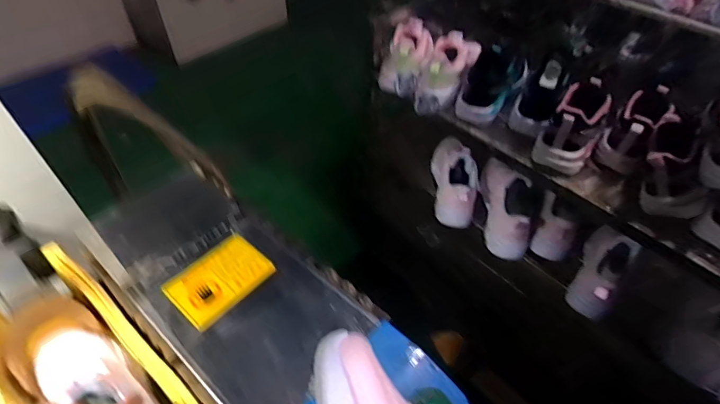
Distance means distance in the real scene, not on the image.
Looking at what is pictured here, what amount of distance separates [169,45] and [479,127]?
2364 mm

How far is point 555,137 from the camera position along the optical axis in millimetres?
657

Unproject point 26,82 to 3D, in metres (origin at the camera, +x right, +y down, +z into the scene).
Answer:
(-0.629, -0.226, 0.771)

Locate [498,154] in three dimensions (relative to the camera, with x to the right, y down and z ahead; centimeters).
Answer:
(25.1, -8.7, 74.1)

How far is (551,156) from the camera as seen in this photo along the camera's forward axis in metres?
0.68

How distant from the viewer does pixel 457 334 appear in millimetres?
1237

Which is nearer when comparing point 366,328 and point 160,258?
point 366,328

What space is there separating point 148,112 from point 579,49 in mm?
1176

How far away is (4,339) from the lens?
511 millimetres

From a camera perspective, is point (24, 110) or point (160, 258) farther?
point (24, 110)

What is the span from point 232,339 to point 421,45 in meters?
0.65

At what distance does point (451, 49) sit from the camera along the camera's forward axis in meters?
0.78

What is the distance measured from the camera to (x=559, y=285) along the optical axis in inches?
31.28

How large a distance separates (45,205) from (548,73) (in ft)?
2.78

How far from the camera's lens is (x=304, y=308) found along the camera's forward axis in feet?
1.68

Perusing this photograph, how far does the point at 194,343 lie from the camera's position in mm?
473

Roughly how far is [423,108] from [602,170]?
13.17 inches

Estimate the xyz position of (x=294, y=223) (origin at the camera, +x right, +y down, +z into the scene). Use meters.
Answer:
(-0.412, 0.134, 2.555)

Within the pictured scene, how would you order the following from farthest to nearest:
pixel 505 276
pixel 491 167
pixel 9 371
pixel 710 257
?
1. pixel 505 276
2. pixel 491 167
3. pixel 710 257
4. pixel 9 371

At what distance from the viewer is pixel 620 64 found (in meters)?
1.11

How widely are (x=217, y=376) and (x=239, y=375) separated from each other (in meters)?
0.02

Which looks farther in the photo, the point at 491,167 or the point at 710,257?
the point at 491,167

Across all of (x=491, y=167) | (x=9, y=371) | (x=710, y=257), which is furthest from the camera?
(x=491, y=167)
